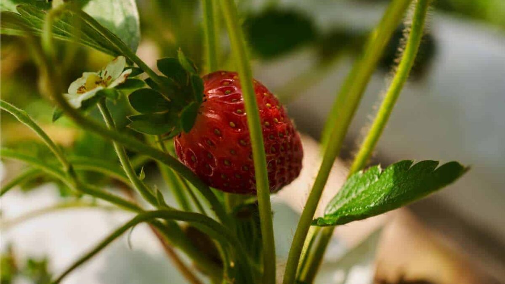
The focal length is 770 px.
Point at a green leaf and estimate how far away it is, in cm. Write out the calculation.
Position in the image: (386, 190)
Edges: (312, 222), (461, 165)
Size in the image = √((461 − 312)² + (222 − 165)²) = 160 px
True size ≈ 4.1 cm
Depth = focal length × true size ÷ size in the image = 770 × 4.1 ÷ 160 = 19.7 cm
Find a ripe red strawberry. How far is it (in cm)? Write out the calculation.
Position in the image: (232, 140)
Edges: (199, 112), (296, 176)
Size in the image = √((296 − 199)² + (176 − 112)²) = 116 px
True size ≈ 3.4 cm
Depth = focal length × true size ÷ size in the image = 770 × 3.4 ÷ 116 = 22.6 cm
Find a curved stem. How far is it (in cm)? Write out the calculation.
Position in the image: (125, 157)
Edges: (99, 102), (154, 206)
Size in the image = √((154 − 99)² + (206 − 102)²) = 118 px
True size ≈ 3.1 cm
Depth = focal length × true size ÷ size in the image = 770 × 3.1 ÷ 118 = 20.2 cm
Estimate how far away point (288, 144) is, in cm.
23.4
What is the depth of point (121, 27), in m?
0.242
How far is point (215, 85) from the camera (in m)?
0.226
